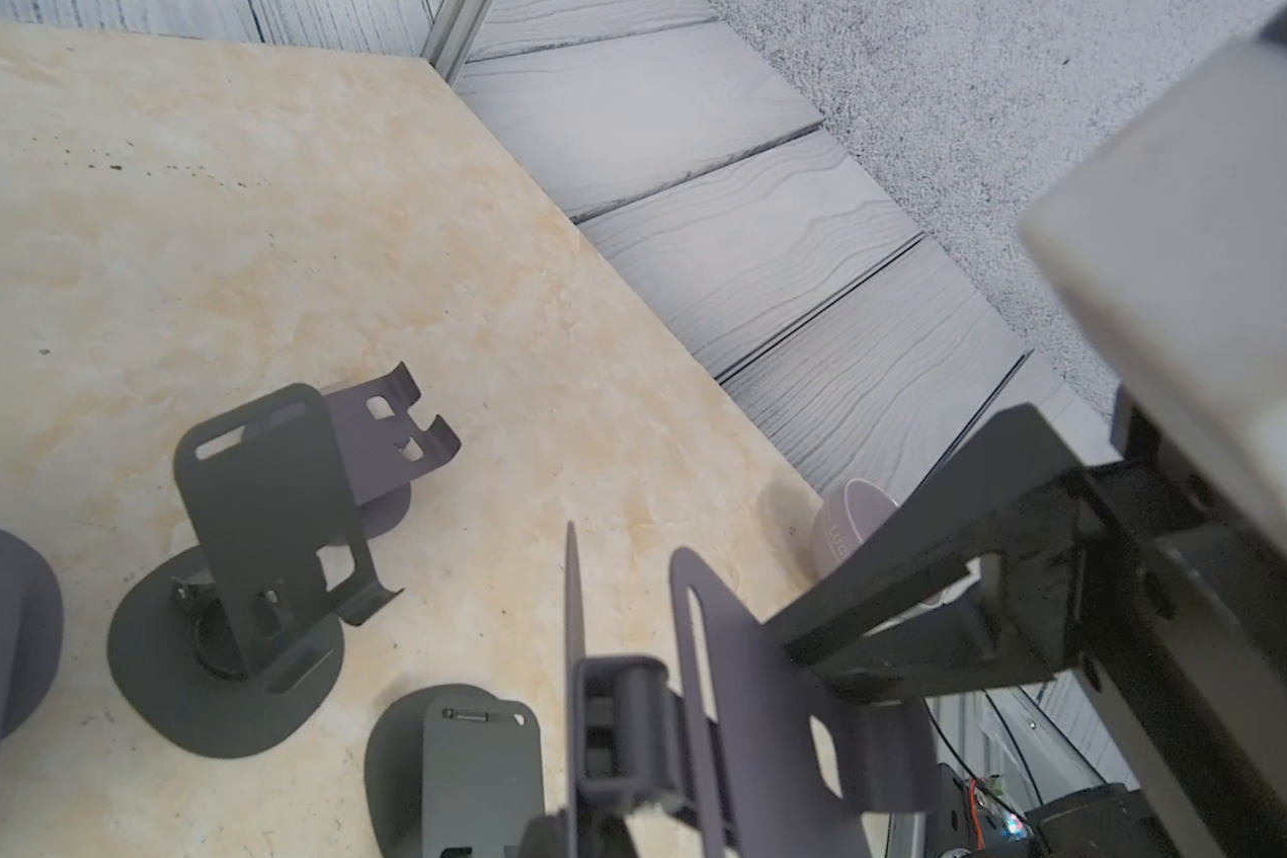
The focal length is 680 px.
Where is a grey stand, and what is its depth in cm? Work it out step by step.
Location: (454, 778)
Edges: (370, 818), (543, 804)
Apparent span = √((543 − 370)² + (818 − 804)²) = 174 px
Real span ≈ 6.9 cm
Depth = focal length × real span / apparent span = 680 × 6.9 / 174 = 27.0 cm
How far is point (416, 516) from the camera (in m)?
0.359
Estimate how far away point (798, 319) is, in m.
0.650
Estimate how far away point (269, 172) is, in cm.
44.4
